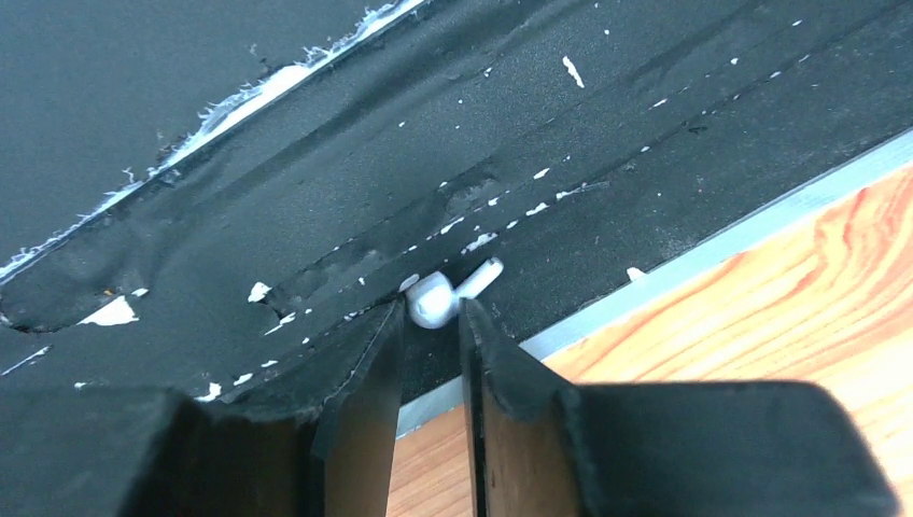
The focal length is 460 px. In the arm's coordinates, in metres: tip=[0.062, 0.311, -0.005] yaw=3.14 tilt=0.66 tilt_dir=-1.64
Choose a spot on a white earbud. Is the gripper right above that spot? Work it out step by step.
White earbud: at (432, 296)
Where the gripper would land: (433, 311)
Error right in the picture ≈ 0.000 m
Error up in the picture ≈ 0.010 m
Picture right, in the arm's axes = (cos(yaw), sin(yaw)) = (cos(3.14), sin(3.14)) = (-1.000, 0.002)
Picture up, in the arm's axes = (-sin(yaw), cos(yaw)) = (-0.002, -1.000)
Move = error right × picture right + error up × picture up = 0.000 × (-1.000, 0.002) + 0.010 × (-0.002, -1.000) = (0.000, -0.010) m
Target = tip + move = (0.062, 0.311) + (0.000, -0.010) = (0.062, 0.301) m
Length of the move = √(0.000² + (-0.010)²) = 0.010 m
Lined up (within 0.02 m)? 0.010 < 0.02, so yes
